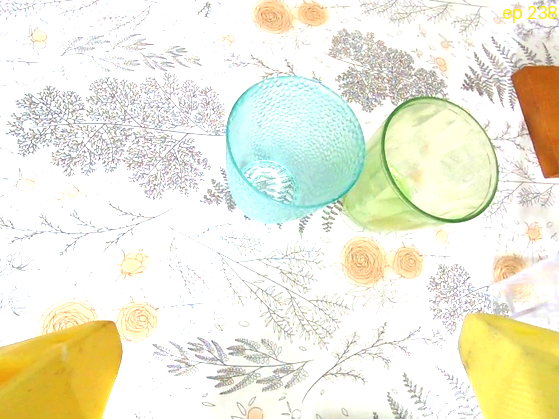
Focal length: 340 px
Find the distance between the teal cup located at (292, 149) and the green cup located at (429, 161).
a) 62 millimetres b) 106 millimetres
b
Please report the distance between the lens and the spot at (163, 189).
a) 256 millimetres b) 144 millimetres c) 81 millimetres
a
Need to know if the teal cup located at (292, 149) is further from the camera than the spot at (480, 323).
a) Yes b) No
a
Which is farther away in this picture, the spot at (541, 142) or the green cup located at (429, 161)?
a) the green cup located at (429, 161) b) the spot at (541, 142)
b
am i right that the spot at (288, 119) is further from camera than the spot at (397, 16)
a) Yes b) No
b
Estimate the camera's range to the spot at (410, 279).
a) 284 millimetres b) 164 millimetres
a
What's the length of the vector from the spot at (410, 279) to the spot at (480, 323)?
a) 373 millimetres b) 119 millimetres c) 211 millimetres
c
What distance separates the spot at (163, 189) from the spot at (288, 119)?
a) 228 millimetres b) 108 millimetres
b
